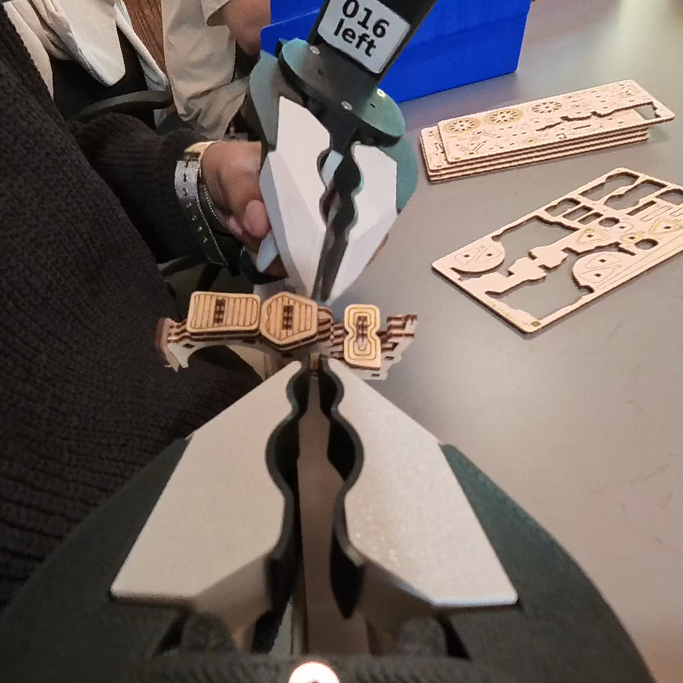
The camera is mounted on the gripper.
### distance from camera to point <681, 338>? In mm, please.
228 millimeters

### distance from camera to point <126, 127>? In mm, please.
311 millimeters

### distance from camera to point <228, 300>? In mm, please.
140 millimeters

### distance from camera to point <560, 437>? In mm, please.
198 millimeters

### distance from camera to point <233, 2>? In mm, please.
876 millimeters

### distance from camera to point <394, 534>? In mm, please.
70 millimeters

